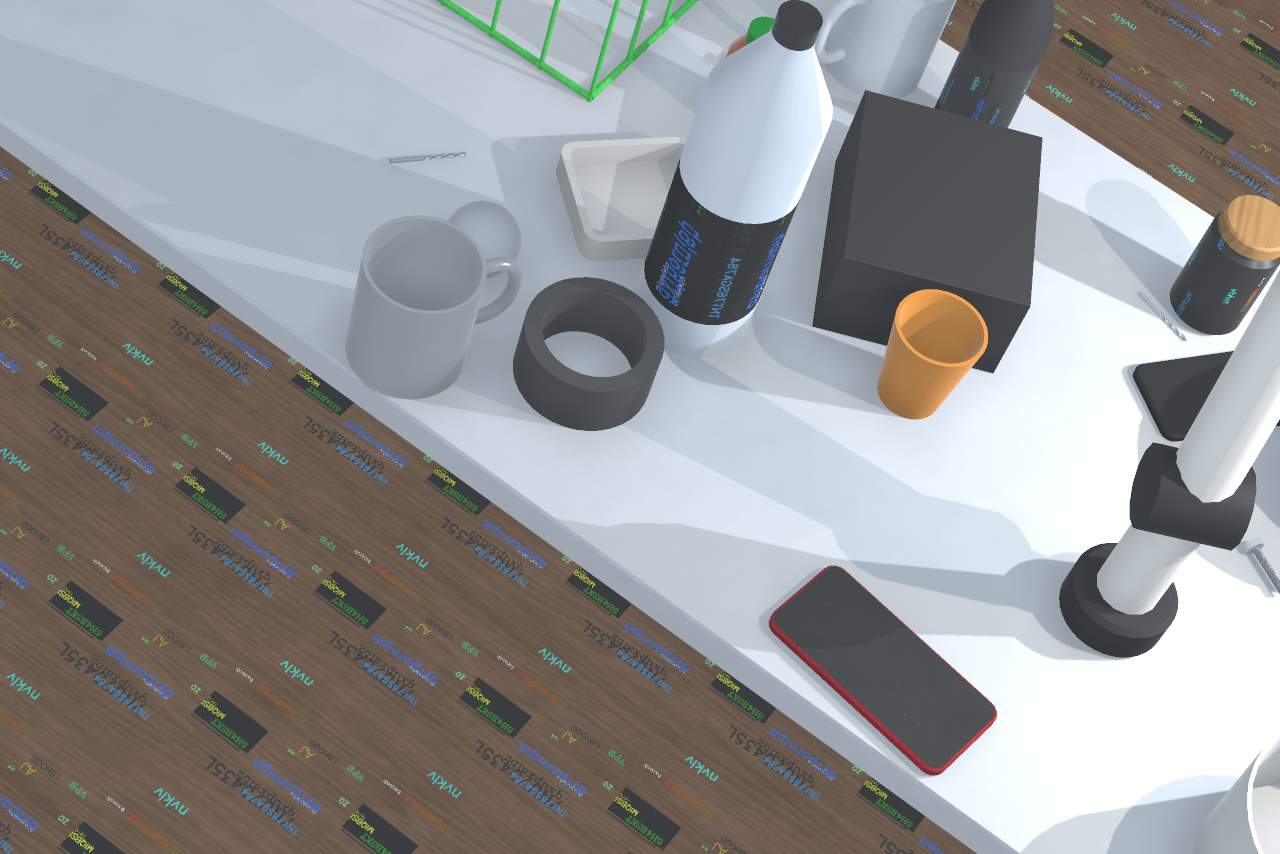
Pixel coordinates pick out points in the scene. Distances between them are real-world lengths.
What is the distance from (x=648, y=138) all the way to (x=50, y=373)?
868 millimetres

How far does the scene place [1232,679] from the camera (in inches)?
68.26

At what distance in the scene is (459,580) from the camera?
244.5 centimetres

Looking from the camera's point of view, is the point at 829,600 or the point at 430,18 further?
the point at 430,18

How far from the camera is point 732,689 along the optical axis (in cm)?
243.9

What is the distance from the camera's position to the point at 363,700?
7.692ft

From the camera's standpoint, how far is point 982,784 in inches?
64.56

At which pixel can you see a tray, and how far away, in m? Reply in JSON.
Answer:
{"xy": [617, 193], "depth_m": 1.870}

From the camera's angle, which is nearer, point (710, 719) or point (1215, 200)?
point (710, 719)

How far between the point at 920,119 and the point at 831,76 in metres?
0.15

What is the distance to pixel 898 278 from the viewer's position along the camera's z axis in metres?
1.78

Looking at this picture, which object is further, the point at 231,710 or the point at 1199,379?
the point at 231,710

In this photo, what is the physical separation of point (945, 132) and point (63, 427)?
3.354ft

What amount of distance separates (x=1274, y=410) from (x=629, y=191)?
1.821 ft

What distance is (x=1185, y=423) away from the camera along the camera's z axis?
72.89 inches

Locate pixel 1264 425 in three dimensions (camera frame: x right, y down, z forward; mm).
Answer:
(394, -1, 1545)

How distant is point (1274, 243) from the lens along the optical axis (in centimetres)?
183.8

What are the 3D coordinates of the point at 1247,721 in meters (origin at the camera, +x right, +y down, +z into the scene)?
(0.426, 0.206, 1.716)
